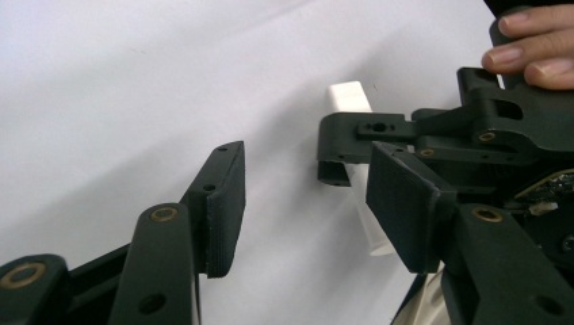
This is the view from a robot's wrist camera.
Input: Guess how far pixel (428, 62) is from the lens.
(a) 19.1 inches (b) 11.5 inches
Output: b
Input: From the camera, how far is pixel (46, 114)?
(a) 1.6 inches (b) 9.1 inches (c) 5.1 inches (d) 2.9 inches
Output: c
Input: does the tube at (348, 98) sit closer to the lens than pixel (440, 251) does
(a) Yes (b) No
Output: b
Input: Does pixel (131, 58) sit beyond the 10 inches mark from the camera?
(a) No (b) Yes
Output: a
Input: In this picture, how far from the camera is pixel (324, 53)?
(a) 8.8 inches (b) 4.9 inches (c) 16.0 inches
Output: a
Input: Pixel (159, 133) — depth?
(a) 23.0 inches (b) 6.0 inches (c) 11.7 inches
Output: b
